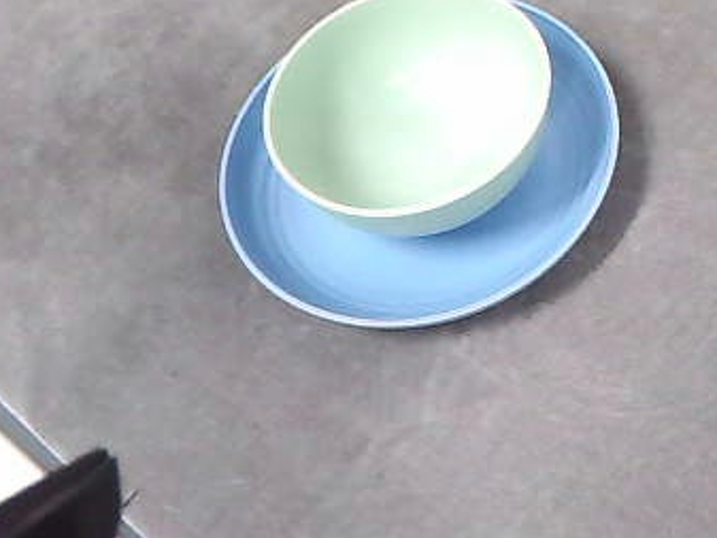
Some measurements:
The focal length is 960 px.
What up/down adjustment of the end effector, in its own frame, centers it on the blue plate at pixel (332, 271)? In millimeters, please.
Down 105 millimeters
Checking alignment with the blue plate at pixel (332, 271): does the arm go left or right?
Left
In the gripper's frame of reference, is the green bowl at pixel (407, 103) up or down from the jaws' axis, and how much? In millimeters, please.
Down 37 millimeters
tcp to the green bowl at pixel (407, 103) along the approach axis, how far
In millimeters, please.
384 millimeters
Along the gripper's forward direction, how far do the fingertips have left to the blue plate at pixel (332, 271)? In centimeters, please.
32.2 centimeters
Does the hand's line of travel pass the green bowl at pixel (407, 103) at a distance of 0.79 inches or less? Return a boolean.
False
